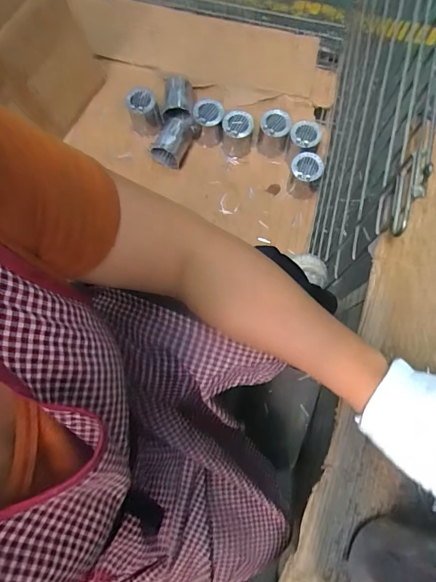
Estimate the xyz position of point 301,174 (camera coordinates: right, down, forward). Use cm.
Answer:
(22.3, -31.1, 108.6)

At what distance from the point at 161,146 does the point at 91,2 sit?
20.80 inches

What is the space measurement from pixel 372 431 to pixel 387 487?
0.441 feet

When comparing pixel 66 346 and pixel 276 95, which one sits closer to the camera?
pixel 66 346

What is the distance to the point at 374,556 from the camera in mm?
370

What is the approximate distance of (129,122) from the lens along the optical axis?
56.40 inches

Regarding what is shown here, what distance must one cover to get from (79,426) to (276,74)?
131.3 cm

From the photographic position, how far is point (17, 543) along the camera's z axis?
246 mm

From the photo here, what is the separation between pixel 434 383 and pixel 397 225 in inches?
6.70

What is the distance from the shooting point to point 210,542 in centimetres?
54.2

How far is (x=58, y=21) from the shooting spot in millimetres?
1213

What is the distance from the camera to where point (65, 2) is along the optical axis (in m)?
1.169

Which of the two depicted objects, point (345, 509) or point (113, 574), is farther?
point (113, 574)

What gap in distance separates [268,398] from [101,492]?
805 millimetres

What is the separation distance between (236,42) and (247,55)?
0.062 m

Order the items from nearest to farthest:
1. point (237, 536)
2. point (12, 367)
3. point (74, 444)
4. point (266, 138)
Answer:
1. point (12, 367)
2. point (74, 444)
3. point (237, 536)
4. point (266, 138)

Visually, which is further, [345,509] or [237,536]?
[237,536]

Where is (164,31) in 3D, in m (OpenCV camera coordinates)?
(-0.170, -0.818, 1.282)

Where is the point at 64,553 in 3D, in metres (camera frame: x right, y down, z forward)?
(-0.104, 0.178, 0.276)

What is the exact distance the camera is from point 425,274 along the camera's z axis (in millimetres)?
471

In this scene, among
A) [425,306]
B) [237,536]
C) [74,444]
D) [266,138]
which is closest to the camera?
[74,444]

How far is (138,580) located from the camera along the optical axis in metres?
0.493

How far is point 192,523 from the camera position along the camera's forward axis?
53.4cm
